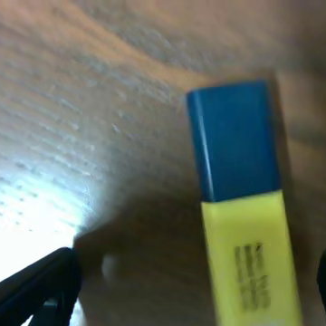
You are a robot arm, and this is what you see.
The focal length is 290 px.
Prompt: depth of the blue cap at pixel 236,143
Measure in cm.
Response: 8.4

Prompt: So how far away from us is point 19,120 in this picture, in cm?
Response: 10.4

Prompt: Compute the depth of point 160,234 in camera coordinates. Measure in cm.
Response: 10.2

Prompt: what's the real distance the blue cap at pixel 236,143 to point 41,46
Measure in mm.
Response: 73

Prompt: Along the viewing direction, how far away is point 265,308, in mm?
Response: 83

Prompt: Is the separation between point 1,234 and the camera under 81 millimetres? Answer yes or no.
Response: no

